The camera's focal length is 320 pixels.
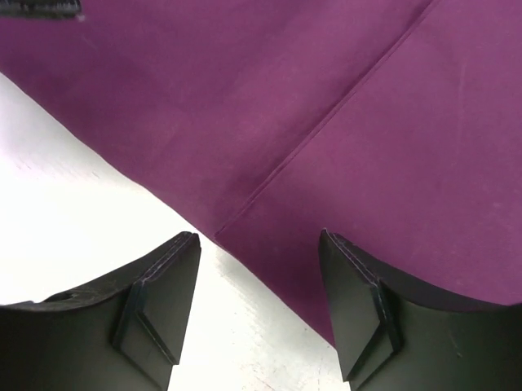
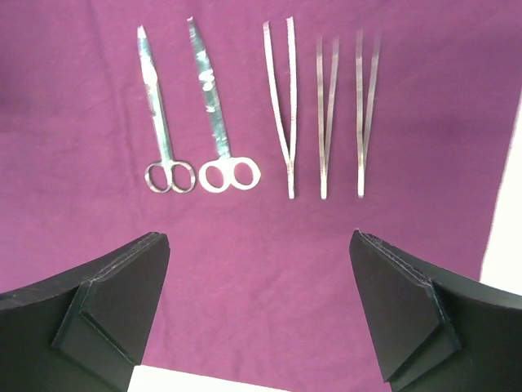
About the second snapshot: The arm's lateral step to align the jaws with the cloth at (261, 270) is 0.5 cm right.
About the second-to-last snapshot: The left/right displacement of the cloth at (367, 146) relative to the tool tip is 6.0 cm right.
